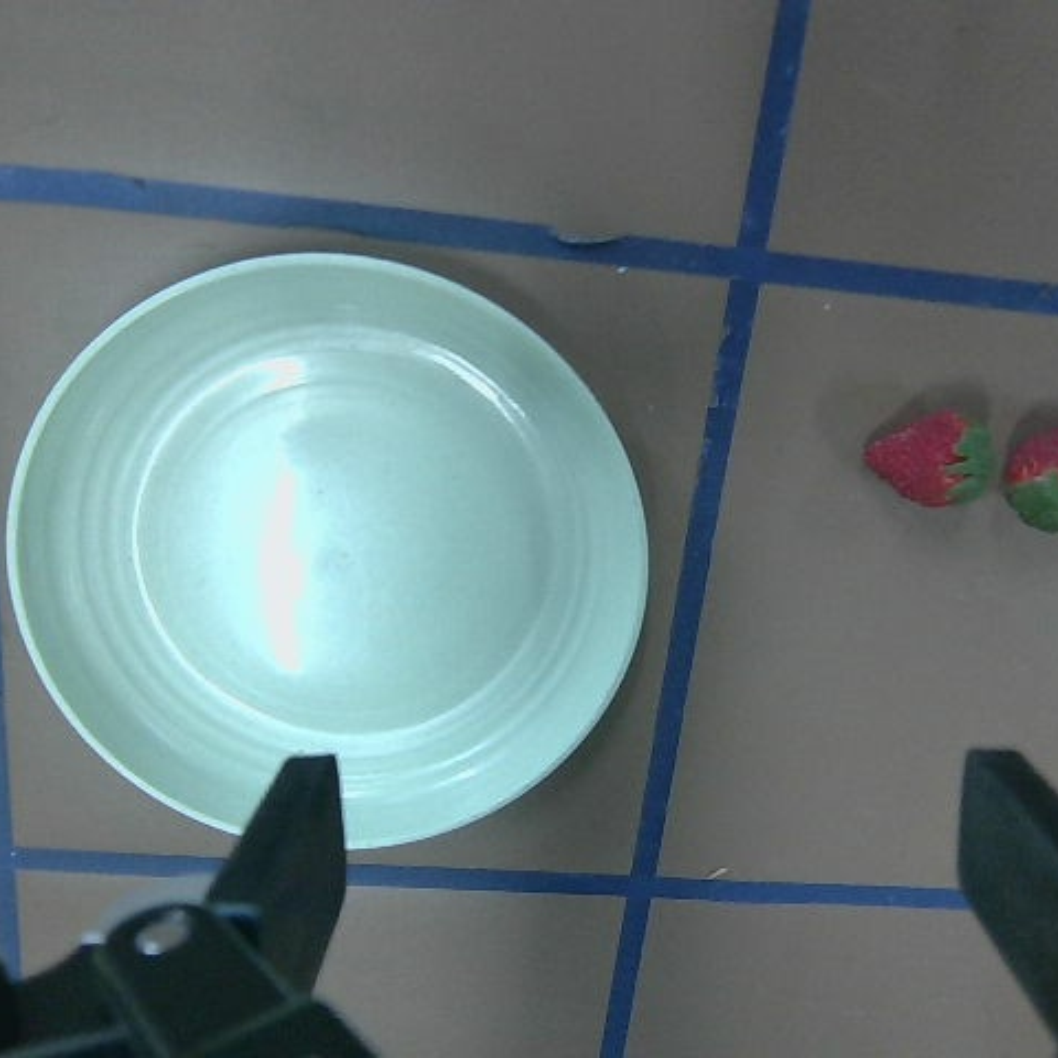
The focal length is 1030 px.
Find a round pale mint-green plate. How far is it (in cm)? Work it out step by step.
Position in the image: (325, 508)
Endpoints: (9, 504), (645, 592)
Apparent size = sqrt((645 - 9)**2 + (592 - 504)**2) = 642 px
True size ~ 19.6 cm
Distance from the camera = focal length * true size / apparent size = 1030 * 19.6 / 642 = 31.4 cm
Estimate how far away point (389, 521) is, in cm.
33.8
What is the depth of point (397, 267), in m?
0.295
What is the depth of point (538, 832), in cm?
39.0
